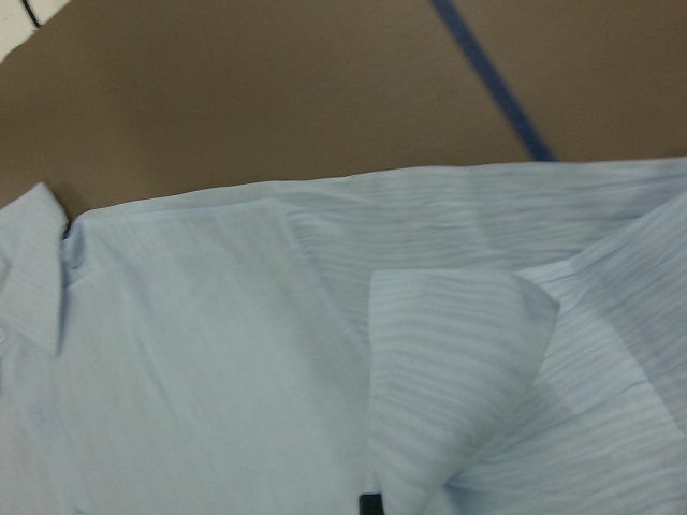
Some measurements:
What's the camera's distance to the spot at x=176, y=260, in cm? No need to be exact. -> 33 centimetres
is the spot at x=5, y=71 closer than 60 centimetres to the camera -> yep
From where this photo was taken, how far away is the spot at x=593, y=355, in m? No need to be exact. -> 0.25 metres
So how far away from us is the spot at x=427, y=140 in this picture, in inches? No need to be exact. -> 11 inches
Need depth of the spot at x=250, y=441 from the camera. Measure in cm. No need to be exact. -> 31 centimetres
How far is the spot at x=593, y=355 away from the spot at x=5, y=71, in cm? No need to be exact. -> 45 centimetres
